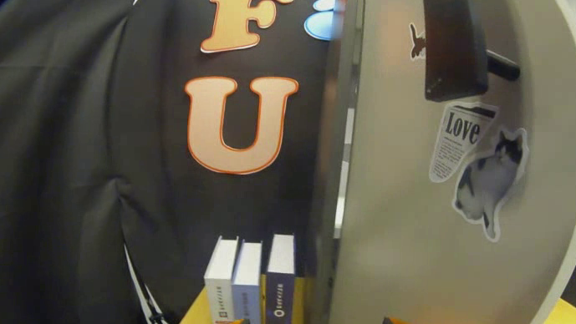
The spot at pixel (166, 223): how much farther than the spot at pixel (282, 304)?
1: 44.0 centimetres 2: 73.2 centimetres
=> 1
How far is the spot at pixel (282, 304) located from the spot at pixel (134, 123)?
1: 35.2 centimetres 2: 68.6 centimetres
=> 2
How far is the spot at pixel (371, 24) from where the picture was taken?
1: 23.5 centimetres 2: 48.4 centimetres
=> 1
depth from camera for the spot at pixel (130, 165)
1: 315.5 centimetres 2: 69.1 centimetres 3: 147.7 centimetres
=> 2
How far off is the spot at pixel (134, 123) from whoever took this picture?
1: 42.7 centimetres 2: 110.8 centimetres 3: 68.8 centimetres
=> 3
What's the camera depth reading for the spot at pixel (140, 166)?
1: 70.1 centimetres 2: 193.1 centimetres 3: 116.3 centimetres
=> 1
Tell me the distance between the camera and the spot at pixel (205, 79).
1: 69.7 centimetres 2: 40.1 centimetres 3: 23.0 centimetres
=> 1
